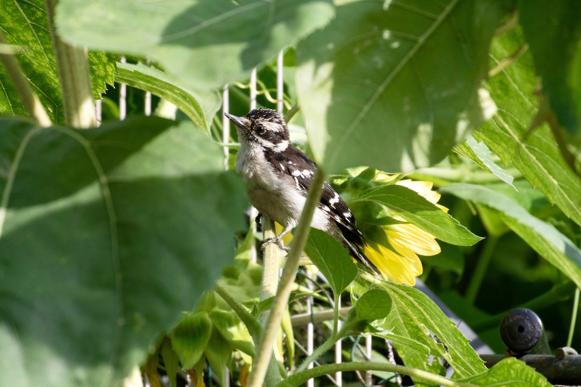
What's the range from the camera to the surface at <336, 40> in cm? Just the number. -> 52.6
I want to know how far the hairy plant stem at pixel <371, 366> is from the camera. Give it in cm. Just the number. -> 61.0
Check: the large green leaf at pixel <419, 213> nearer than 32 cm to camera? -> no
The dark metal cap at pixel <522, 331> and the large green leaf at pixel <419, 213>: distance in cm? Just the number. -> 22.6
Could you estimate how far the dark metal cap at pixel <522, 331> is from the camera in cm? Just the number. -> 85.8
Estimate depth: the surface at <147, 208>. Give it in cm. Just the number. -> 52.9
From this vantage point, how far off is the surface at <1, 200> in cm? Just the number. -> 52.7
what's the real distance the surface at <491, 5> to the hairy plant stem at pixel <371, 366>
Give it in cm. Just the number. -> 25.4
